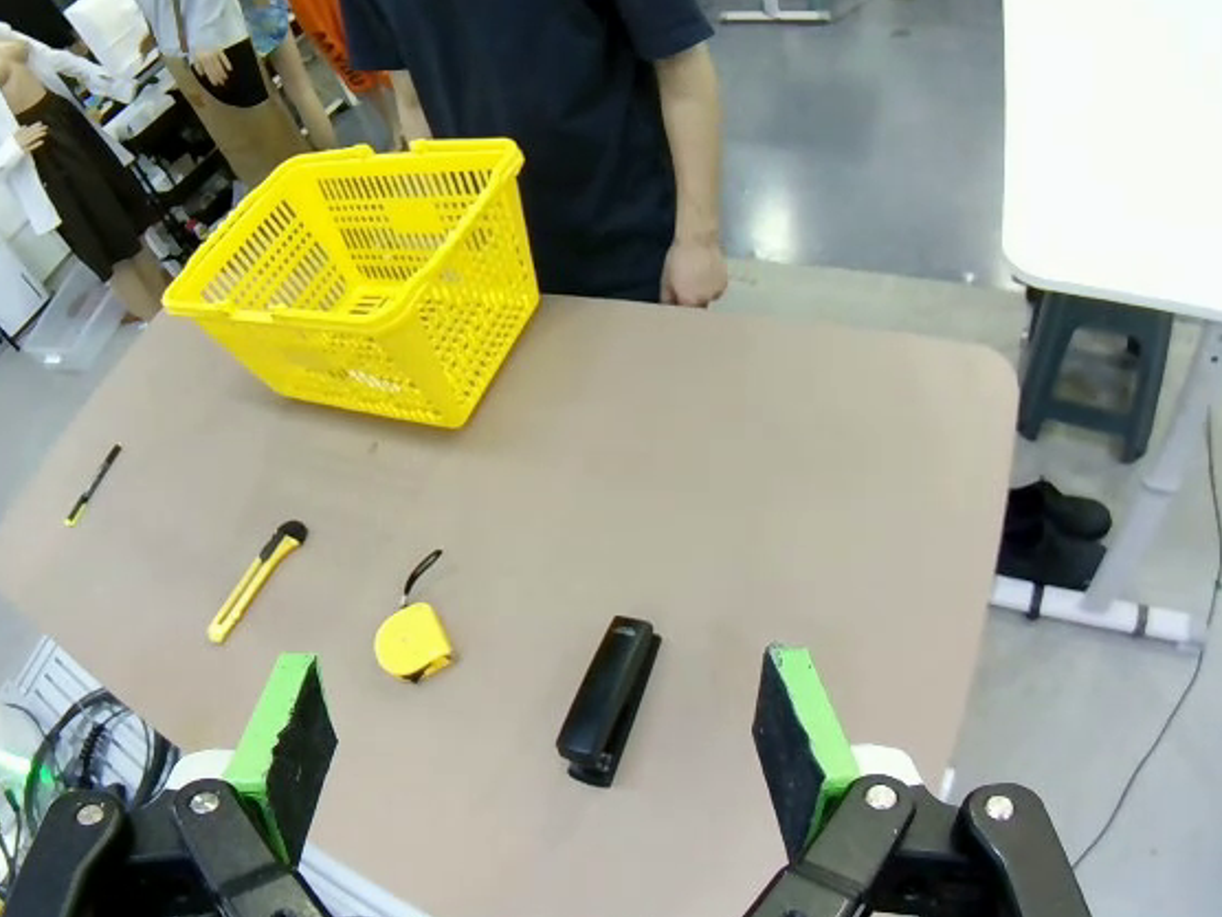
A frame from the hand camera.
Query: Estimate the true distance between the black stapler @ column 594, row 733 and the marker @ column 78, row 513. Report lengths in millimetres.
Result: Straight line: 769 mm.
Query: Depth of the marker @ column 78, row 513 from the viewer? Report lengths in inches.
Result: The marker @ column 78, row 513 sits about 36.4 in away.
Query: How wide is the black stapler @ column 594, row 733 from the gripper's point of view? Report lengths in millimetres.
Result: Approximately 43 mm.
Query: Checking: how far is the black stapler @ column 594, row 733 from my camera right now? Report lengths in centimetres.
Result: About 50.3 cm.
